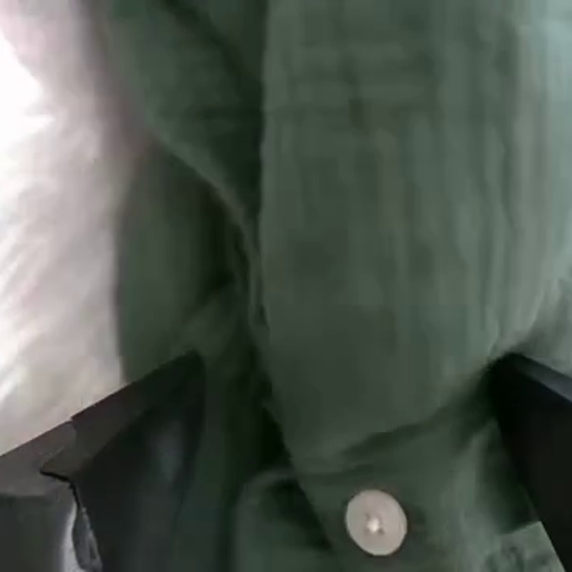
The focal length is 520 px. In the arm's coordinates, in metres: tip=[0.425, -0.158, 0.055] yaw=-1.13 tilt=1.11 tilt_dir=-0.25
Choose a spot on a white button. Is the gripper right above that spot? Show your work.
White button: at (377, 518)
Spot straight below the gripper: (349, 378)
Error right in the picture ≈ 0.003 m
Error up in the picture ≈ -0.027 m
Picture right, in the arm's axes = (cos(yaw), sin(yaw)) = (cos(-1.13), sin(-1.13)) = (0.427, -0.904)
Picture up, in the arm's axes = (-sin(yaw), cos(yaw)) = (0.904, 0.427)
Move = error right * picture right + error up * picture up = 0.003 * (0.427, -0.904) + (-0.027) * (0.904, 0.427) = (-0.023, -0.014) m
Target = tip + move = (0.425, -0.158) + (-0.023, -0.014) = (0.402, -0.172) m
Distance to move = sqrt((-0.023)^2 + (-0.014)^2) = 0.027 m
Lined up (within 0.02 m)? 0.027 >= 0.02, so no
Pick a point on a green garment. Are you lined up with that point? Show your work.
Green garment: at (390, 228)
Spot straight below the gripper: (349, 378)
Error right in the picture ≈ -0.019 m (measured in the arm's xy plane; from this camera angle, the point appears right of the landing spot)
Error up in the picture ≈ 0.020 m
Picture right, in the arm's axes = (cos(yaw), sin(yaw)) = (cos(-1.13), sin(-1.13)) = (0.427, -0.904)
Picture up, in the arm's axes = (-sin(yaw), cos(yaw)) = (0.904, 0.427)
Move = error right * picture right + error up * picture up = -0.019 * (0.427, -0.904) + 0.020 * (0.904, 0.427) = (0.010, 0.026) m
Target = tip + move = (0.425, -0.158) + (0.010, 0.026) = (0.435, -0.132) m
Distance to move = sqrt(0.010^2 + 0.026^2) = 0.028 m
Lined up (within 0.02 m)? 0.028 >= 0.02, so no
